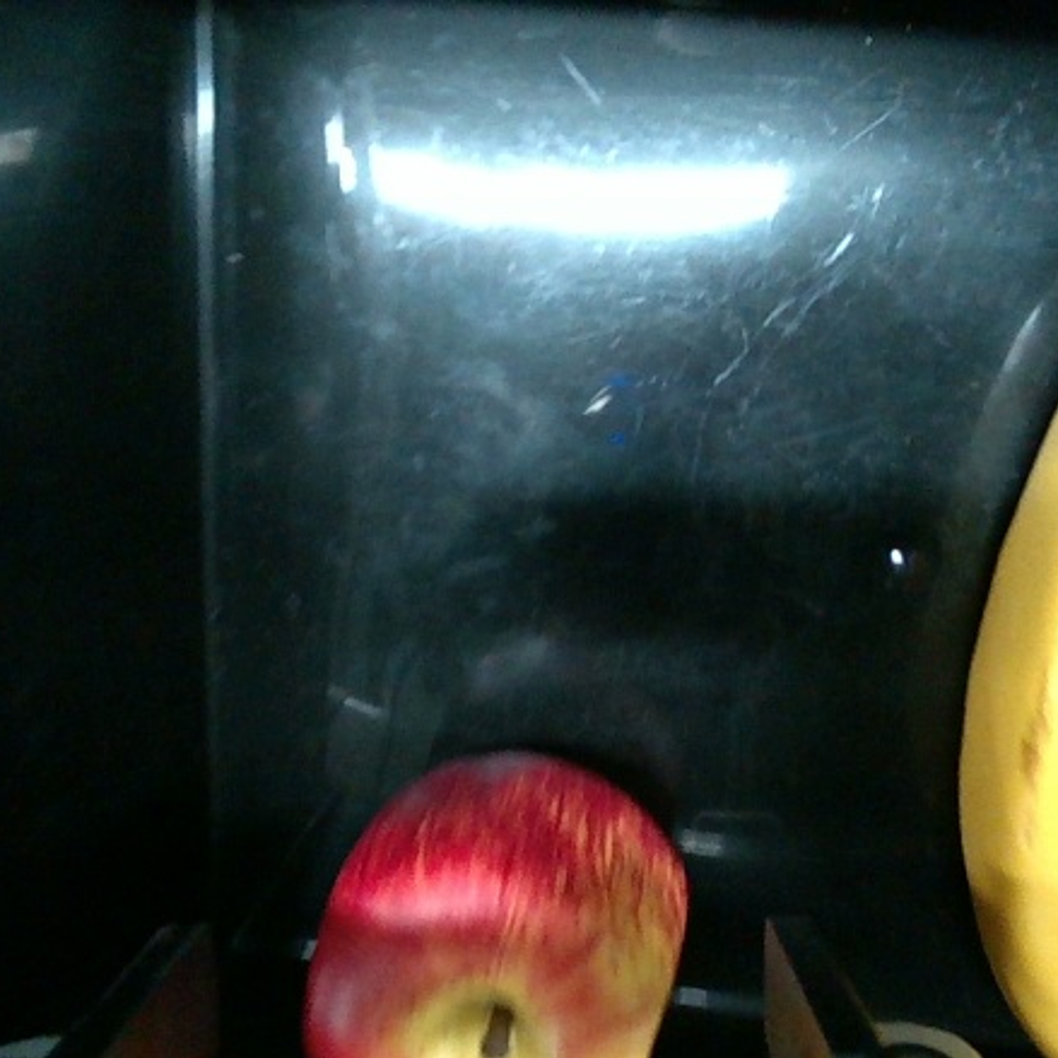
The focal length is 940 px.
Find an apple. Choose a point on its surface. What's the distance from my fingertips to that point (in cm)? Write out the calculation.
Where the fingertips would meet: pixel (496, 942), depth ≈ 16.4 cm
Apple: pixel (490, 977), depth ≈ 15.2 cm
Forward = object depth - fingertip depth = 15.2 - 16.4 = -1.2 cm
Right of the fingertips ≈ 0.0 cm
Down from the fingertips ≈ 0.1 cm
Distance = sqrt(forward^2 + right^2 + down^2) = sqrt((-1.2)^2 + 0.0^2 + 0.1^2) = 1.2 cm
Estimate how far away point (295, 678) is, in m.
0.210
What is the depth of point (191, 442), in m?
0.196
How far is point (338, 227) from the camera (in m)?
0.185
